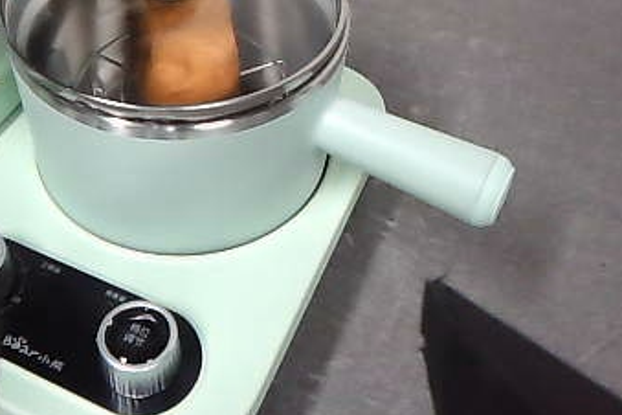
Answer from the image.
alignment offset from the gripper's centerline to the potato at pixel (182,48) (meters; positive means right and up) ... (-0.012, -0.034)
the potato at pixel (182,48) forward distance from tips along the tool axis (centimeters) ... 24.8
